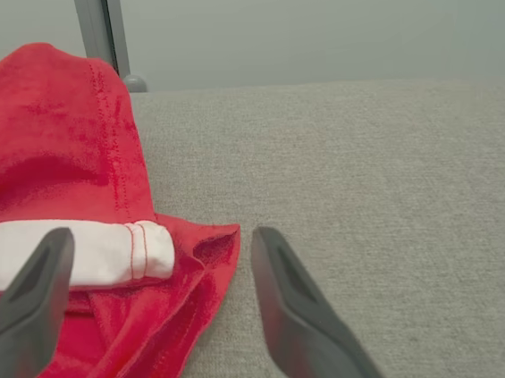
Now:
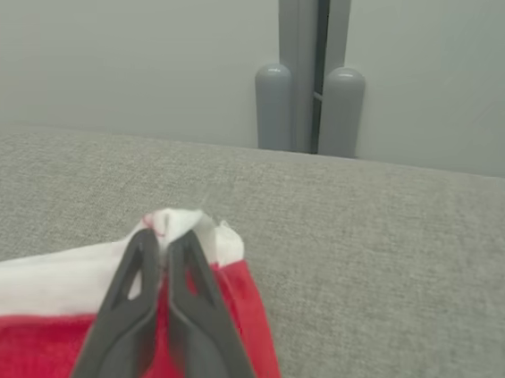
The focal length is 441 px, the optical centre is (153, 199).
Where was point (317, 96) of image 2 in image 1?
hidden
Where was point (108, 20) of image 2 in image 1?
out of view
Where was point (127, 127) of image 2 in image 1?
out of view
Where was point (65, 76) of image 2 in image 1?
out of view
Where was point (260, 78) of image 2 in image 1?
hidden
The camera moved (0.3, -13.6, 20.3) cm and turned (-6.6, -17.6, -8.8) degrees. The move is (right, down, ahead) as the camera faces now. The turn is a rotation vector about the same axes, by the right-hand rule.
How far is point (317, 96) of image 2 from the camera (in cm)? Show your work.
Match in image 1: hidden, so can't triangulate
Estimated depth ≈ 48.0 cm
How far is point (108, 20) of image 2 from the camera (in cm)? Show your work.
Match in image 1: out of view, so can't triangulate
Estimated depth ≈ 51.8 cm
